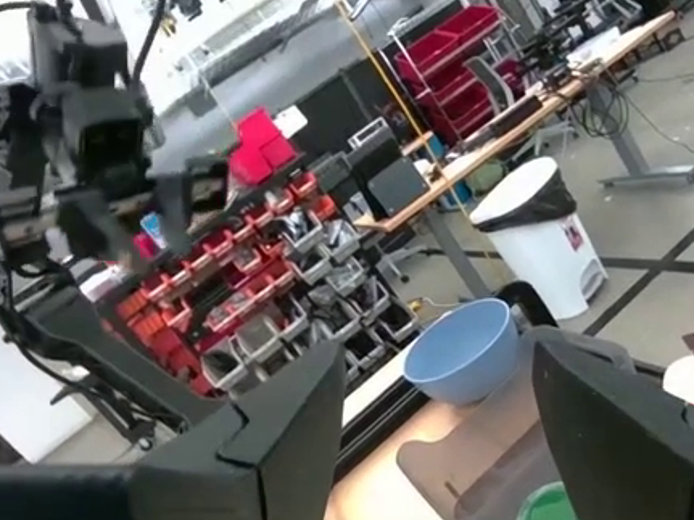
the surface at (604, 70) depth (from camera):
2.39 m
the surface at (263, 129) depth (from camera):
2.24 m
the surface at (620, 240) depth (from camera):
2.49 m
the surface at (469, 327) depth (from camera):
0.66 m
the surface at (306, 316) depth (from camera):
2.27 m
the surface at (546, 187) depth (from camera):
2.05 m
camera-to-surface at (150, 346) distance:
2.48 m
